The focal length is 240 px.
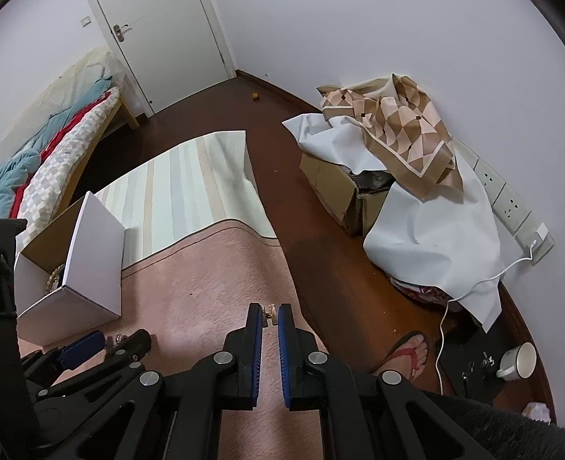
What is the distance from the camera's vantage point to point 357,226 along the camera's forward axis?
0.621 m

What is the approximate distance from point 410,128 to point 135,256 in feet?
1.791

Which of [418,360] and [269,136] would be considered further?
[269,136]

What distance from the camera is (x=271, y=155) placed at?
0.977 meters

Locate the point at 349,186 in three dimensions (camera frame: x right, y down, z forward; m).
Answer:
(0.155, -0.101, 0.536)

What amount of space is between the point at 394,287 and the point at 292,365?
0.574 metres

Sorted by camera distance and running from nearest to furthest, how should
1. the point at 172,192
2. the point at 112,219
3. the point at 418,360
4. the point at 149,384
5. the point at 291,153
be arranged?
the point at 149,384, the point at 112,219, the point at 172,192, the point at 418,360, the point at 291,153

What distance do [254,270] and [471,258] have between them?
1.445ft

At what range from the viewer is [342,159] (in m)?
0.567

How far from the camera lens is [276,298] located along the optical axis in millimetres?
176

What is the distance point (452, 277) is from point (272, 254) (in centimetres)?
35.8

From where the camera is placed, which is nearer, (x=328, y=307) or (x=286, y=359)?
(x=286, y=359)

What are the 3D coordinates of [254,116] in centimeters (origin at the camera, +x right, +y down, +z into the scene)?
(-14.8, -63.7, 123.8)

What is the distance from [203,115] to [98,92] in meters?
0.838

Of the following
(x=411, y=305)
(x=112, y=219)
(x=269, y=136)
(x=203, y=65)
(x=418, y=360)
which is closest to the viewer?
(x=112, y=219)

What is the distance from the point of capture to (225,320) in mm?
154

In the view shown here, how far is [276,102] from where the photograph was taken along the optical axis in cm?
131.0

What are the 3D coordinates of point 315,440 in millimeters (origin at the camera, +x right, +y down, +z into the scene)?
(22, 122, 99)

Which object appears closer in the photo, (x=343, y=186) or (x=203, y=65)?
(x=343, y=186)

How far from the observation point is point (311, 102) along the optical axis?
3.401 ft

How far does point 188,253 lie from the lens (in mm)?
195

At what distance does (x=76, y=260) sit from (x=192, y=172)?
170 millimetres

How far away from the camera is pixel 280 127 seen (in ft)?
3.656
